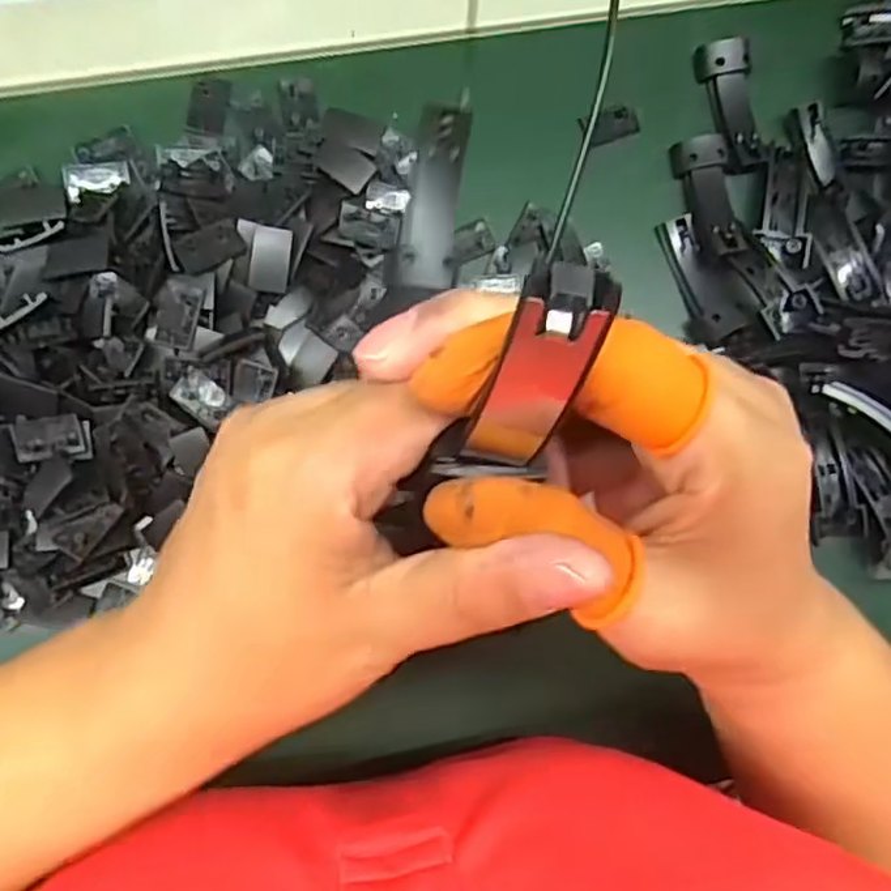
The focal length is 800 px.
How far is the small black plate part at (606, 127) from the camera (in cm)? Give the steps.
Endpoints: (579, 130), (635, 110)
Actual size ≈ 2.7 cm
Size in pixels = √((635 - 579)² + (130 - 110)²) = 59 px
Depth = focal length · actual size / size in pixels = 800 · 2.7 / 59 = 36.6 cm
